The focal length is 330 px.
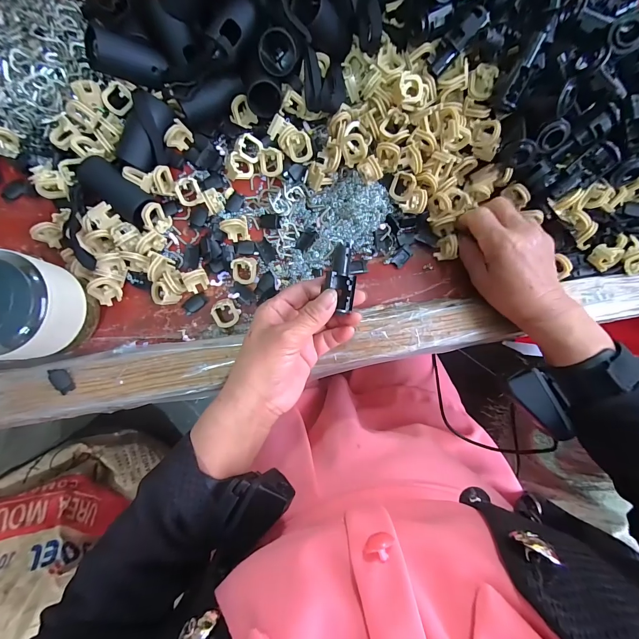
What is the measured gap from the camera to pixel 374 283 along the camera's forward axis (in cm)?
32.0

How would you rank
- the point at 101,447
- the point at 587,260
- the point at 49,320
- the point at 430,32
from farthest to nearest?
the point at 101,447
the point at 587,260
the point at 430,32
the point at 49,320

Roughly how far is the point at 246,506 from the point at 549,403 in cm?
25.7

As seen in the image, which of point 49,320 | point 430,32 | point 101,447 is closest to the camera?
point 49,320

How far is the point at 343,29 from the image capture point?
0.963 ft

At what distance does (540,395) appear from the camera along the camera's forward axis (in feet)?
0.90

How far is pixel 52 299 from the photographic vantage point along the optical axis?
0.23 m

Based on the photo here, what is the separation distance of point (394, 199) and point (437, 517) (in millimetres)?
258

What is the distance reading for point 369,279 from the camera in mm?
320

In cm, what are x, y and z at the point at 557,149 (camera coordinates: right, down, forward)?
(21.4, -15.3, 29.3)

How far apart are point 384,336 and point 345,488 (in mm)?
133

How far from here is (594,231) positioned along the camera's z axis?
0.30 meters

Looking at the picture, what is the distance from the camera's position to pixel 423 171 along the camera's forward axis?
0.30m

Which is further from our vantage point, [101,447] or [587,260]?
[101,447]

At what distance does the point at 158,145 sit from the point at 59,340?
0.607 feet

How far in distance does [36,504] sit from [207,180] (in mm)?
689

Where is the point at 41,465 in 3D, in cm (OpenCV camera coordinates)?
(-57.5, 30.1, 67.2)

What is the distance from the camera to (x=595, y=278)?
31.6 cm

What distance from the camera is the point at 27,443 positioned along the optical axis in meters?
0.60

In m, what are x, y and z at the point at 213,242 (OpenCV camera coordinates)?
(-0.100, -0.073, 0.306)

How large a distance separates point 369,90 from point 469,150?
10.8cm

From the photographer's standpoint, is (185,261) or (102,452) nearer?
(185,261)

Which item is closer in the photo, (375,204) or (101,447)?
(375,204)
